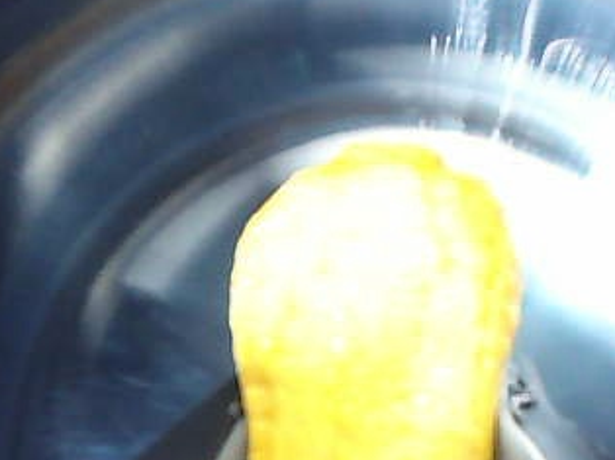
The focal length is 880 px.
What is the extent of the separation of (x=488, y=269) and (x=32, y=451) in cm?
9.7

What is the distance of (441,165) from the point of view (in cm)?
11.6

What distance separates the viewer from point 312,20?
153 millimetres

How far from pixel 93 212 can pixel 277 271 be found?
0.207ft

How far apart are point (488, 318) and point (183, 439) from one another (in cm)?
4.0

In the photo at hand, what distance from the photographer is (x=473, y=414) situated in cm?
10.9

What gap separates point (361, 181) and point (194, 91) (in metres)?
0.056

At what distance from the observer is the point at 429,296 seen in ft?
0.350

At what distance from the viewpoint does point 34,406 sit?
0.165m

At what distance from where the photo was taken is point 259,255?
0.368 ft

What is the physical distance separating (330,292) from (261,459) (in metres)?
0.023

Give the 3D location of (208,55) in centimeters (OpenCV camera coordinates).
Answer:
(-1.7, -3.0, 15.5)

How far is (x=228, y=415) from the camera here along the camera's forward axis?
0.371 ft

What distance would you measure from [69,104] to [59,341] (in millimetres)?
44

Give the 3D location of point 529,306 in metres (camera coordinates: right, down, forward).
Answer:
(0.040, 0.014, 0.155)

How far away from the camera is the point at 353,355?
4.13 inches

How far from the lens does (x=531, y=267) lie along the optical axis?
6.16 inches

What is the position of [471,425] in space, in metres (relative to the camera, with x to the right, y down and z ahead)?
(0.020, 0.024, 0.109)
